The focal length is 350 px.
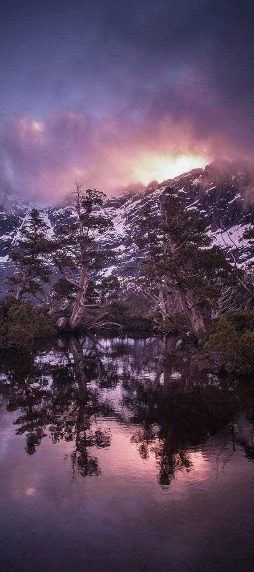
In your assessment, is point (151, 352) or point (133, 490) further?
point (151, 352)

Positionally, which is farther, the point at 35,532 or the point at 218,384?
the point at 218,384

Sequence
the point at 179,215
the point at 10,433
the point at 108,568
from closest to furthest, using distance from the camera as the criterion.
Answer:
the point at 108,568, the point at 10,433, the point at 179,215

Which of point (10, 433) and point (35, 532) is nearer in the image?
point (35, 532)

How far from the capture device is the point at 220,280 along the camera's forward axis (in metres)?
37.9

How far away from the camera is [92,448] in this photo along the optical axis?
8.35 metres

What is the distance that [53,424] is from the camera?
1005 centimetres

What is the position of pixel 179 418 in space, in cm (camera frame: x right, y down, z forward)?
(159, 402, 1065)

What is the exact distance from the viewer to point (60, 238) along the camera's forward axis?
40.0m

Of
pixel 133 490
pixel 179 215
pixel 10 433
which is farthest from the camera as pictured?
pixel 179 215

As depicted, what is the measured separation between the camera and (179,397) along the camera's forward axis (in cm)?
1316

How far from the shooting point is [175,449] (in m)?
8.17

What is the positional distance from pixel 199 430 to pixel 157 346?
23766mm

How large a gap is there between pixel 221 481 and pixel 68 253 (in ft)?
123

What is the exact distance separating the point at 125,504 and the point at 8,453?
3.50m

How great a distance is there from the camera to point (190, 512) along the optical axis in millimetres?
5671

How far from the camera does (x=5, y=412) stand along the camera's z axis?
1114 cm

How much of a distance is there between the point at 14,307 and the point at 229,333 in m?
20.8

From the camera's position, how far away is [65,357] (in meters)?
24.8

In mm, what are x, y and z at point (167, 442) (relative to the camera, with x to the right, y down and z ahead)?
(985, 3867, 8623)

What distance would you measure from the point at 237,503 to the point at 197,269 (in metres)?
26.5

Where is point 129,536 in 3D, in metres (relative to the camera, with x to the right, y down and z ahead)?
(0.04, 3.67, 5.07)

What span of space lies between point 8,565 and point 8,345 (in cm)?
2523
